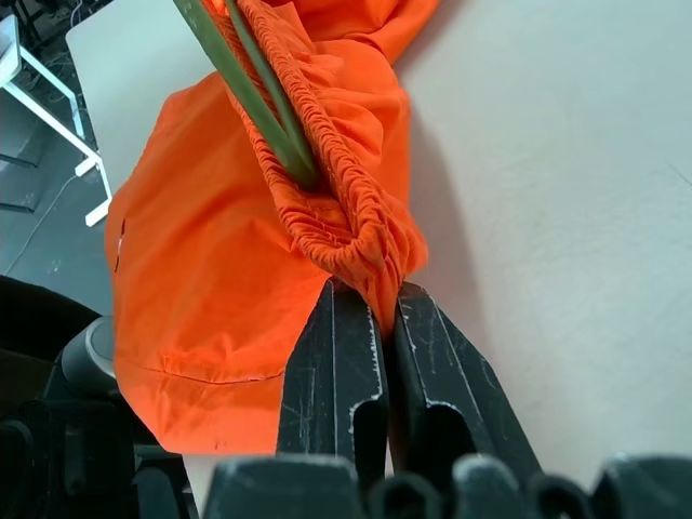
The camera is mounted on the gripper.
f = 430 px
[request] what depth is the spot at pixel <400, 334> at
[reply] The spot at pixel <400, 334> sits about 6.7 centimetres away.
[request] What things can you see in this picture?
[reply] Bright orange fabric with a gathered band, black gripper jaws, long green prongs, a pale tabletop and a white metal frame in the background.
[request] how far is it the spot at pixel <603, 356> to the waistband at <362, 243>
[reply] Roughly 15.4 centimetres in a straight line.
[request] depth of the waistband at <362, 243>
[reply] 7.1 centimetres or so.
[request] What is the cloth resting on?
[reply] A pale, off-white tabletop
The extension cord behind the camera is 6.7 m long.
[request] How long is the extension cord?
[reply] 6.7 m
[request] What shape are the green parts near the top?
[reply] Long, narrow and tapered
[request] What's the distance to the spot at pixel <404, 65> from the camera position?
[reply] 31.4 centimetres, roughly.
